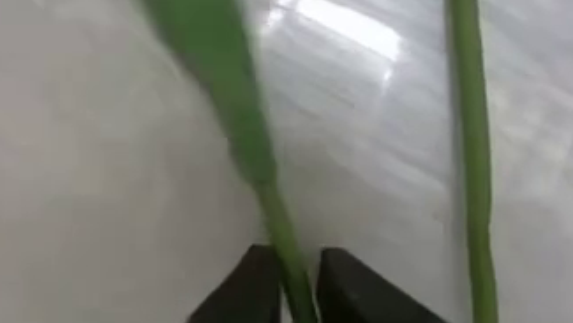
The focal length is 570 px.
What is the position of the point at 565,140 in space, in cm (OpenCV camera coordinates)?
(5.2, -0.4, 11.1)

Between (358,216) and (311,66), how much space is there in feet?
0.096

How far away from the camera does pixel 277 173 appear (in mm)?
107

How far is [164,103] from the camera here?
4.12 inches

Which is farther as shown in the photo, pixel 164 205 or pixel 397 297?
pixel 164 205

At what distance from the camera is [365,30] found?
0.350 feet

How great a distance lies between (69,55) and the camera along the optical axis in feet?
0.337

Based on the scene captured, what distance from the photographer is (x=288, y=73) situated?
106mm

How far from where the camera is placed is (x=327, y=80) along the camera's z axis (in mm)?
107

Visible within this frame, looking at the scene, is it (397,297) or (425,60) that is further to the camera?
(425,60)

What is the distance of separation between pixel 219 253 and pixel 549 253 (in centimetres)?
6.3

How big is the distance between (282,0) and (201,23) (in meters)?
0.015

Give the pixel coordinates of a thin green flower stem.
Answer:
(293, 295)

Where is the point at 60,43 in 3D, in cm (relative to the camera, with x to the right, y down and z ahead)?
(-4.2, -2.2, 10.3)

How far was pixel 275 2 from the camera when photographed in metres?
0.105

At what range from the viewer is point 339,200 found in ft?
0.354

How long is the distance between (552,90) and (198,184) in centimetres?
6.8
